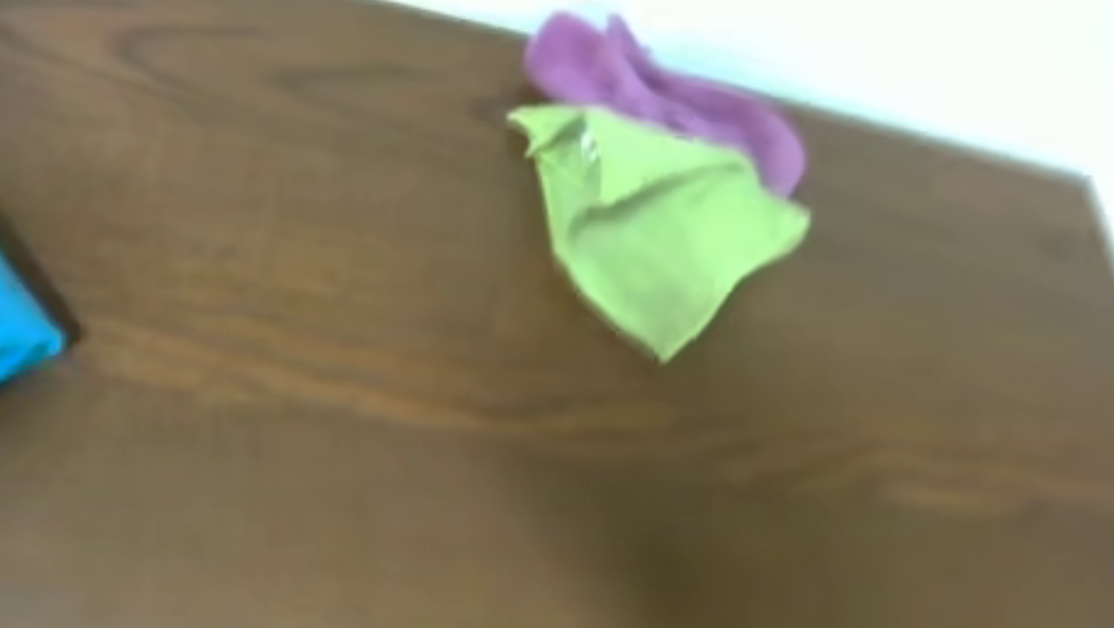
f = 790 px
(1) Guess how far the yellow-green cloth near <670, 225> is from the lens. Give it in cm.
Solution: 49.4 cm.
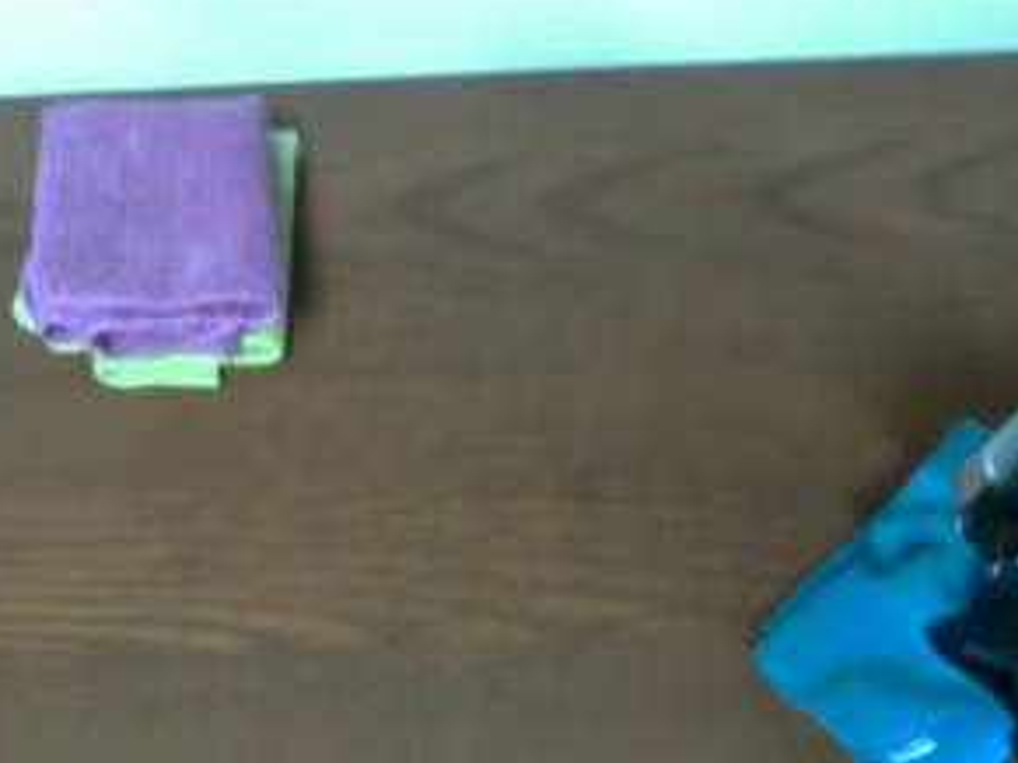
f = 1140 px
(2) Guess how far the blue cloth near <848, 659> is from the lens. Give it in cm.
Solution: 46.8 cm.
